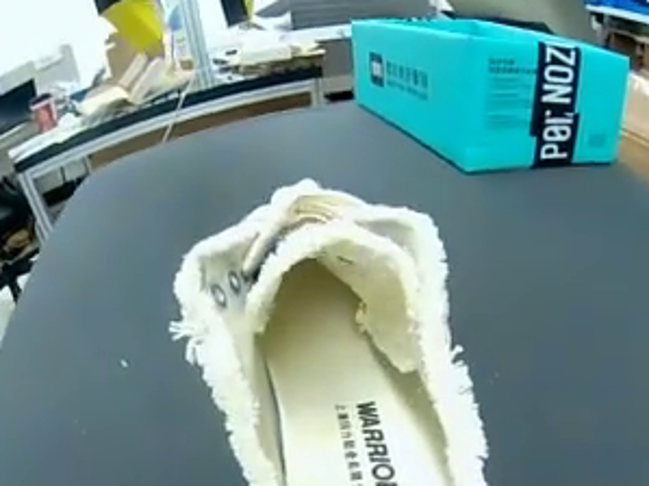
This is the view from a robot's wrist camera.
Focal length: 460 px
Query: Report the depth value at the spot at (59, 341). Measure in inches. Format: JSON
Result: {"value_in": 11.8}
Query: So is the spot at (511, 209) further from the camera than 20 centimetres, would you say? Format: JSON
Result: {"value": true}
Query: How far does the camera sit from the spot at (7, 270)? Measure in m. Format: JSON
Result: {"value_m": 1.920}
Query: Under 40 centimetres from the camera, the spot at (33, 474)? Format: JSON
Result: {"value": true}
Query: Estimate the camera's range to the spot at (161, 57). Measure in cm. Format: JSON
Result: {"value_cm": 139.6}
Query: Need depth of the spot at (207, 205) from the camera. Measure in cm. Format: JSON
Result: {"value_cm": 45.4}
